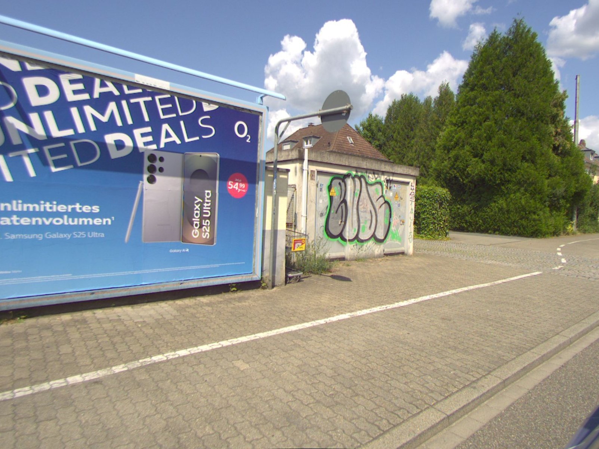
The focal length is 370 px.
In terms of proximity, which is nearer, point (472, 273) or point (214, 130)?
point (214, 130)

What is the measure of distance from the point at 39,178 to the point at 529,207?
24.0 meters

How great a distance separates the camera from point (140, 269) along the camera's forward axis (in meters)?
5.19

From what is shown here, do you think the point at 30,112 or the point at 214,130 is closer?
the point at 30,112

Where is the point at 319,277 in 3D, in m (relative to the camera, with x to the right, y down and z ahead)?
(0.42, 1.04, 7.62)

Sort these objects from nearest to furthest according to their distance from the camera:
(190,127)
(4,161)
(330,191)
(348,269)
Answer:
(4,161) < (190,127) < (348,269) < (330,191)

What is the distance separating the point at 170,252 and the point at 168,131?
1642mm

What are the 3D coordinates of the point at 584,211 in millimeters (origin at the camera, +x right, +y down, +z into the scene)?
(21254, -933, 26939)

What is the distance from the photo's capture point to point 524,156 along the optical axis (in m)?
22.8

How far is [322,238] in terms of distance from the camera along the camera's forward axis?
8501 mm

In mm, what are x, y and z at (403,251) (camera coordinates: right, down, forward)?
(3216, 795, 11383)

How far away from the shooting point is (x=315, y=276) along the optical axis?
770 cm

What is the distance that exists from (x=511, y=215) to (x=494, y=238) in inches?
159

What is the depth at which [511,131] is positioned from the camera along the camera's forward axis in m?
22.4

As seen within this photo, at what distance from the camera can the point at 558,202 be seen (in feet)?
74.2

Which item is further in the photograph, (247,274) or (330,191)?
(330,191)

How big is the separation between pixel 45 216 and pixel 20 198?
30 centimetres

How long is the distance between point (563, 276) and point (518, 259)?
3.08 meters

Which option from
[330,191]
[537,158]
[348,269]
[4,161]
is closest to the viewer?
[4,161]

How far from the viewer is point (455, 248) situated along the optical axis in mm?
14528

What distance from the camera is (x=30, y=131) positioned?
429 centimetres

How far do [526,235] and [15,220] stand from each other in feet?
80.5

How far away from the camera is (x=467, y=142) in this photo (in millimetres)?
24097
